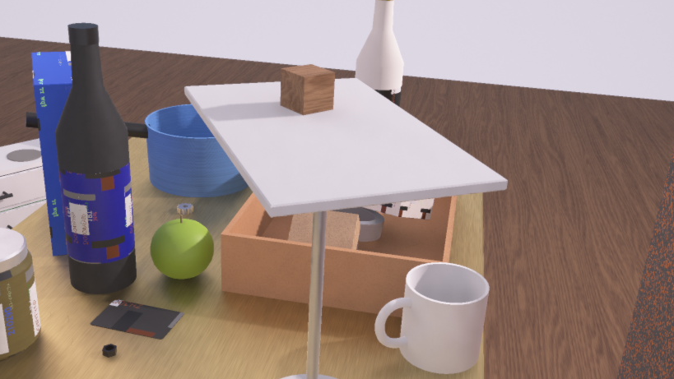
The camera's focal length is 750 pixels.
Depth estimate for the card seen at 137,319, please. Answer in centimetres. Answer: about 82.6 centimeters
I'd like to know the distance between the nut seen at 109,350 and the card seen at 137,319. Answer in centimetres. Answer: about 6.8 centimeters
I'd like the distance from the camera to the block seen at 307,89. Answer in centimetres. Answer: about 59.7 centimeters
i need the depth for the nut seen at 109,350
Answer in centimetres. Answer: about 76.2 centimeters
